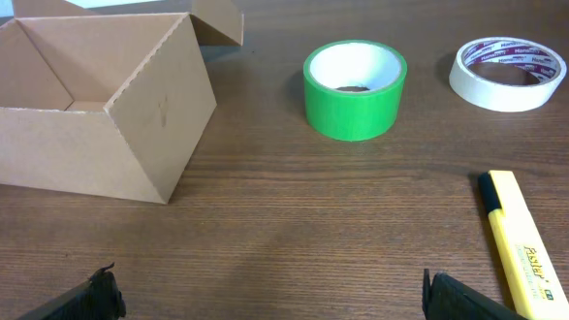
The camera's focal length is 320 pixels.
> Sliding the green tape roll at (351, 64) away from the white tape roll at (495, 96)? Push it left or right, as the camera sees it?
Left.
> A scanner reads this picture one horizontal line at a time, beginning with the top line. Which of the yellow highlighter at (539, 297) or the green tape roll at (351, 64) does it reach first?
The green tape roll.
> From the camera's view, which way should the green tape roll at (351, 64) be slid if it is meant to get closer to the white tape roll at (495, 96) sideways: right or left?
Right.
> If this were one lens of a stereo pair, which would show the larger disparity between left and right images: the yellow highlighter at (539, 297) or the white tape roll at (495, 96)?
The yellow highlighter.
